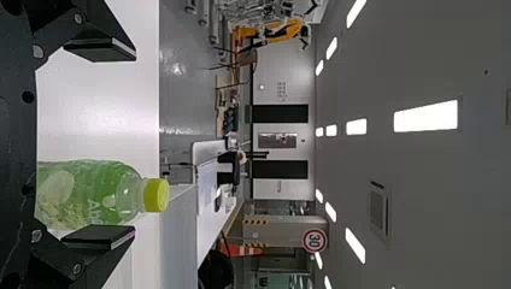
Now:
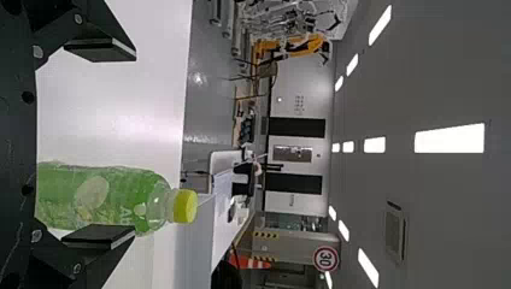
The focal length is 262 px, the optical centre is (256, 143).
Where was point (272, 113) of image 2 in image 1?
[255, 101]
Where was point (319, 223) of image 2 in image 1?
[307, 207]
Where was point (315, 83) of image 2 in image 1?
[295, 69]
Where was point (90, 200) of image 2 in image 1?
[56, 195]
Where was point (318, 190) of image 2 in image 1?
[304, 175]
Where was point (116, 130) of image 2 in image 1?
[85, 124]
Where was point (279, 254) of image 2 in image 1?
[269, 240]
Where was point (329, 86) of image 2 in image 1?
[310, 70]
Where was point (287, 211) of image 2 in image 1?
[275, 197]
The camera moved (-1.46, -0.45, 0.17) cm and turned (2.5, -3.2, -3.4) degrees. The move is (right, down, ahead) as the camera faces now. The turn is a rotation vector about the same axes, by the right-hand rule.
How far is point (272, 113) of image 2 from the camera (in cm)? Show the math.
Match in image 1: (255, 101)
Lens distortion: small
Corrected for the turn = (255, 101) rotated by (-2.5, 3.2, 3.4) degrees = (272, 113)
Parallax in x = 272 − 272 = 0 px, too small to triangulate
Estimated depth ≈ 792.1 cm
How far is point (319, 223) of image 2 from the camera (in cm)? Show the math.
Match in image 1: (307, 207)
Lens distortion: small
Corrected for the turn = (307, 207) rotated by (-2.5, 3.2, 3.4) degrees = (319, 224)
Parallax in y = 224 − 223 = 1 px, too small to triangulate
Estimated depth ≈ 839.3 cm
